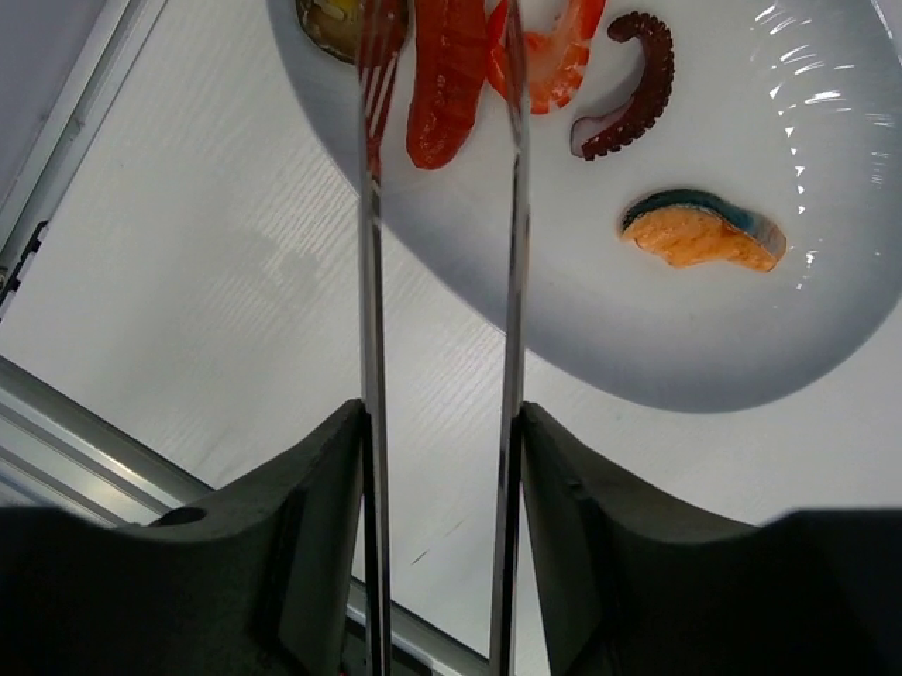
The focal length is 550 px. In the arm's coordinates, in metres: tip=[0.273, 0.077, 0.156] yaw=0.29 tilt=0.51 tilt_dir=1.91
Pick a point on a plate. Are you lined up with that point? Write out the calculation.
Plate: at (781, 120)
Where the gripper would land: (454, 300)
Error right in the image ≈ 0.144 m
Error up in the image ≈ 0.081 m
Image right, in the arm's axes = (cos(yaw), sin(yaw)) = (cos(0.29), sin(0.29)) = (0.958, 0.286)
Image up, in the arm's axes = (-sin(yaw), cos(yaw)) = (-0.286, 0.958)
Move = error right * image right + error up * image up = 0.144 * (0.958, 0.286) + 0.081 * (-0.286, 0.958) = (0.115, 0.119) m
Goal = tip + move = (0.273, 0.077) + (0.115, 0.119) = (0.388, 0.196) m
Distance to move = sqrt(0.115^2 + 0.119^2) = 0.165 m
Lined up (within 0.02 m)? 0.165 >= 0.02, so no
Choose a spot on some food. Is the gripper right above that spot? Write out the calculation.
Food: at (687, 226)
Where the gripper would land: (454, 300)
Error right in the image ≈ 0.107 m
Error up in the image ≈ 0.034 m
Image right, in the arm's axes = (cos(yaw), sin(yaw)) = (cos(0.29), sin(0.29)) = (0.958, 0.286)
Image up, in the arm's axes = (-sin(yaw), cos(yaw)) = (-0.286, 0.958)
Move = error right * image right + error up * image up = 0.107 * (0.958, 0.286) + 0.034 * (-0.286, 0.958) = (0.093, 0.063) m
Goal = tip + move = (0.273, 0.077) + (0.093, 0.063) = (0.366, 0.140) m
Distance to move = sqrt(0.093^2 + 0.063^2) = 0.112 m
Lined up (within 0.02 m)? 0.112 >= 0.02, so no
